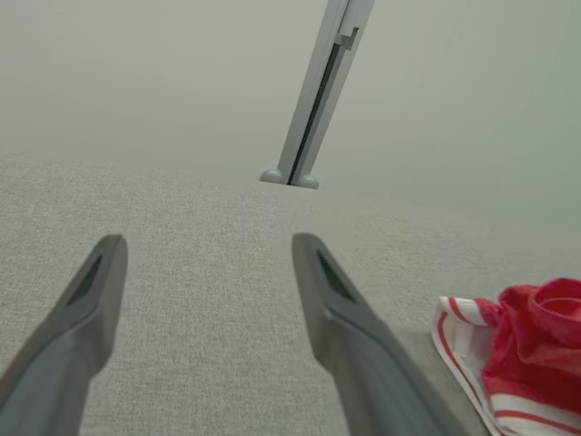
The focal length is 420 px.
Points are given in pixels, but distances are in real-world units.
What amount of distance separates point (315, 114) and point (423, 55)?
0.638 feet

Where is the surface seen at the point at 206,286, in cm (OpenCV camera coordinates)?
(-5.3, 4.3, 26.0)

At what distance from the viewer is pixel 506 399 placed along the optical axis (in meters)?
0.226

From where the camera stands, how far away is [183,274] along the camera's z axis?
26.4 cm

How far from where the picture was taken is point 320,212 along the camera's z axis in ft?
1.335

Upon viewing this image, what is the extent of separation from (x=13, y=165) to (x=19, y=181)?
0.121 feet

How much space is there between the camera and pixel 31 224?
0.263m

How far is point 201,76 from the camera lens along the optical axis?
0.664 meters

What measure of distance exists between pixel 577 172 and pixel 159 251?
3.009 ft

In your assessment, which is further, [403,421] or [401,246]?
[401,246]

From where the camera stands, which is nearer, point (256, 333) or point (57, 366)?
point (57, 366)

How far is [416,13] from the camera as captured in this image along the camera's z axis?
27.05 inches

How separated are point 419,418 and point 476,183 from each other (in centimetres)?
89.6

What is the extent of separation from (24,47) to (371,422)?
0.720 meters

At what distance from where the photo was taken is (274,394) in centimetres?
21.0

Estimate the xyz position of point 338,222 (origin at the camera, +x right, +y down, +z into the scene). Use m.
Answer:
(0.043, 0.004, 0.395)

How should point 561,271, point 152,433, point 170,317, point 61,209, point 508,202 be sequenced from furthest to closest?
point 508,202 > point 561,271 > point 61,209 > point 170,317 > point 152,433

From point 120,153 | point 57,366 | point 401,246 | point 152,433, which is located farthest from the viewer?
point 120,153

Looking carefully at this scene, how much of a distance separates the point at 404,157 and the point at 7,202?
695 millimetres

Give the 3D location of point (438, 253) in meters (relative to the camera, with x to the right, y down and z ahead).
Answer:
(0.128, 0.031, 0.393)

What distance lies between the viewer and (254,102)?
2.320 feet

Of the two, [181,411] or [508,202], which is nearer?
[181,411]

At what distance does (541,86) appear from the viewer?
79.7 cm
